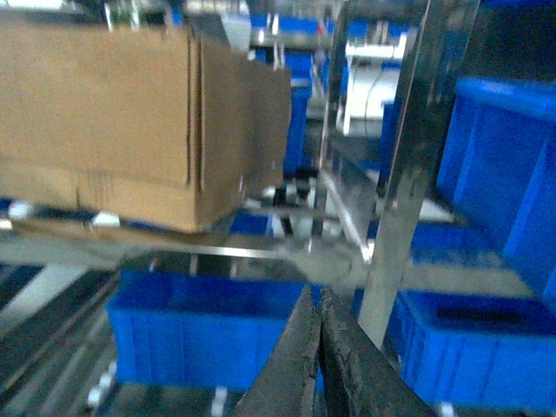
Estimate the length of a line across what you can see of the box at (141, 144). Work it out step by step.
Real size ≈ 19.4 cm
Edges: (138, 219), (146, 29)
Apparent size = √((146 − 138)² + (219 − 29)²) = 190 px
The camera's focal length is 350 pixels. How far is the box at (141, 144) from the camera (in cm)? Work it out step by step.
Distance from the camera = focal length × real size / apparent size = 350 × 19.4 / 190 = 35.7 cm
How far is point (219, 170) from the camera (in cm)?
39.6
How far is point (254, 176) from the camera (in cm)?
50.8
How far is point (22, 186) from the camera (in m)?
0.428
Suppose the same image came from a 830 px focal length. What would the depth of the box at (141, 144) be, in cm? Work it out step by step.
Distance from the camera = focal length × real size / apparent size = 830 × 19.4 / 190 = 84.7 cm
